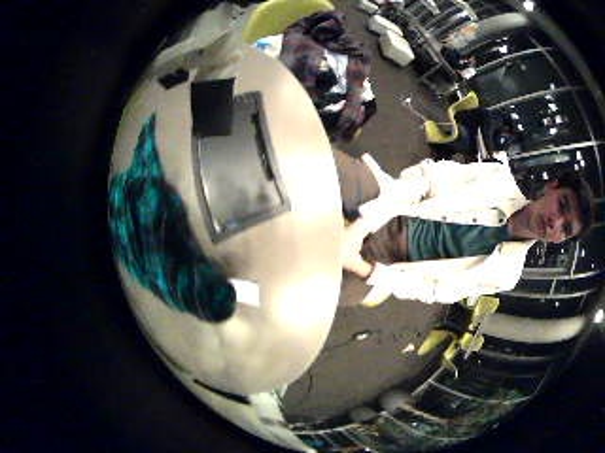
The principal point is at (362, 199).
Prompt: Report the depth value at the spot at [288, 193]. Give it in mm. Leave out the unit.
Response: 202

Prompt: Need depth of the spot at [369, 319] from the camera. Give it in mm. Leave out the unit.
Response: 1054

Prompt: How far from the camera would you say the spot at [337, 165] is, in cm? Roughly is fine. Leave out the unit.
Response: 40

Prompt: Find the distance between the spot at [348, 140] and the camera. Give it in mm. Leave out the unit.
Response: 609

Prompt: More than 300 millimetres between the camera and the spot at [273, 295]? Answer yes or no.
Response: No.

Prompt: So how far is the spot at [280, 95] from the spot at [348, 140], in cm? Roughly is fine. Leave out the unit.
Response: 42

